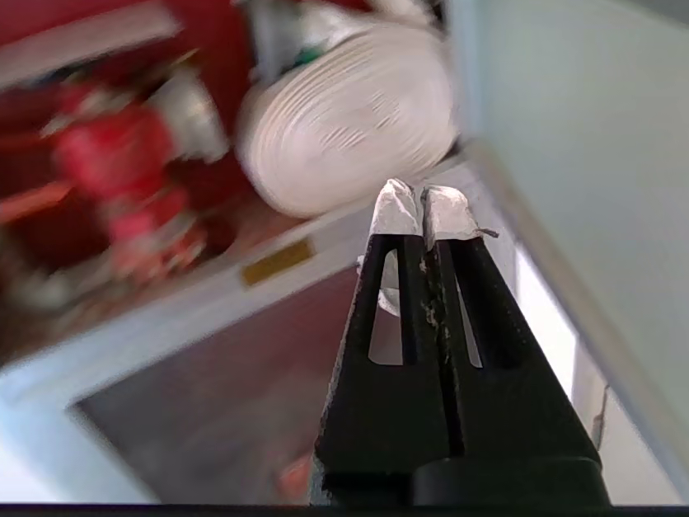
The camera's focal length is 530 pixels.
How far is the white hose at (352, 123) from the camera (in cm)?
61.0
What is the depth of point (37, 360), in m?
0.548
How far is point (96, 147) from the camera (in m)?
0.505
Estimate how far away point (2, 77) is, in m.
0.448
